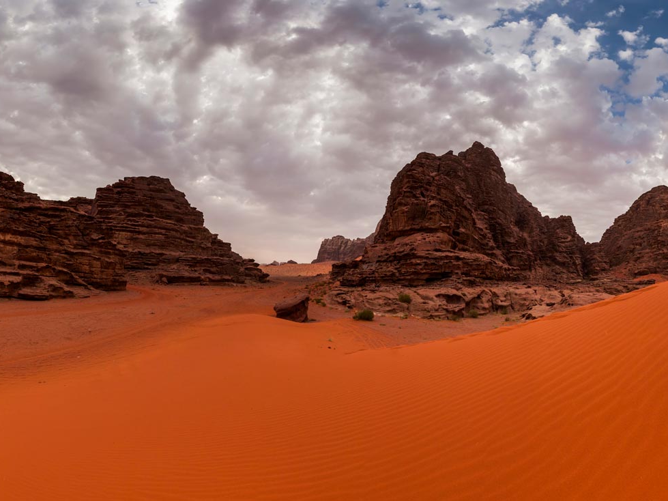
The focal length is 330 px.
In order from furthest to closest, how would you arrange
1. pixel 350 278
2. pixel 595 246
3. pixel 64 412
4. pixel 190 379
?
1. pixel 595 246
2. pixel 350 278
3. pixel 190 379
4. pixel 64 412

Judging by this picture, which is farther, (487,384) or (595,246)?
(595,246)

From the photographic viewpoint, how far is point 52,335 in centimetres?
1074

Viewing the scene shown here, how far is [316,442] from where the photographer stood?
3.48m

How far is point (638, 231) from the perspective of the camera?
4909 cm

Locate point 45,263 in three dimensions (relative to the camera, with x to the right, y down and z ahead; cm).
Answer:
(-1720, 80, 1997)

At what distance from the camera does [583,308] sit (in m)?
6.90

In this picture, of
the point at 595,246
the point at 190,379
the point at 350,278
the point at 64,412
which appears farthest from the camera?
the point at 595,246

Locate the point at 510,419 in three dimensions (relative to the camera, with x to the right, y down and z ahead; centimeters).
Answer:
(165, 158, 303)

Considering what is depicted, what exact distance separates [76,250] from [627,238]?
6917cm

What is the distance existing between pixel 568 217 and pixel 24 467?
205 feet

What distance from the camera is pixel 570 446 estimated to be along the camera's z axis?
97.2 inches

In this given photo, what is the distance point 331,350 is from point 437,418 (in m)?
6.31

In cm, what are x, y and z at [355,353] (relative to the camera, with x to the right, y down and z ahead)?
(57, 270, 858)

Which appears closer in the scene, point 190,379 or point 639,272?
point 190,379

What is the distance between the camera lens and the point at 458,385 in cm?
416

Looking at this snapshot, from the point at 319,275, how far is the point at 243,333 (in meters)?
57.5

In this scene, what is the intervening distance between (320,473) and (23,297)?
2110cm

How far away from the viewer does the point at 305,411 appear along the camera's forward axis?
444 centimetres

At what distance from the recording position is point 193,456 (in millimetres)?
3623

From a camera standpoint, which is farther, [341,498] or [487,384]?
[487,384]

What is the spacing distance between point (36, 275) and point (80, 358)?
13814 millimetres

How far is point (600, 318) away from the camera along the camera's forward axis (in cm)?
498
